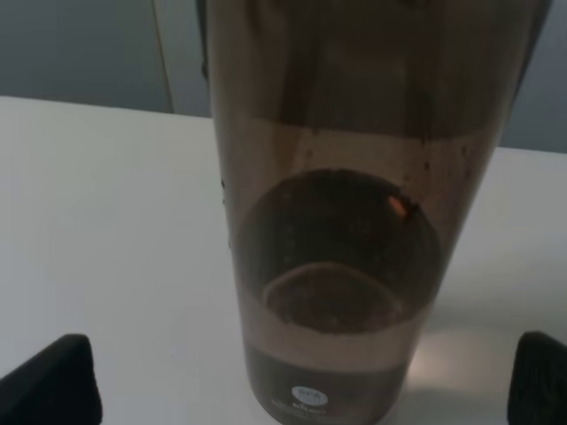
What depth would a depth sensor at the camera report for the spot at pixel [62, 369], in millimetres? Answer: 102 mm
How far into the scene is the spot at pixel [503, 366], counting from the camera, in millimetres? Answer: 238 mm
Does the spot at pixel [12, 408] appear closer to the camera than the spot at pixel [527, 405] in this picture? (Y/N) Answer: Y
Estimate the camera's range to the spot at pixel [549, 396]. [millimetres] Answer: 101 mm
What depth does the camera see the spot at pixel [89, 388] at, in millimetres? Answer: 115 mm
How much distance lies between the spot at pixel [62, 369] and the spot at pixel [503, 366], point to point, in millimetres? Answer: 197 mm
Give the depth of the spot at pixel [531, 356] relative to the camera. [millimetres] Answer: 108 mm
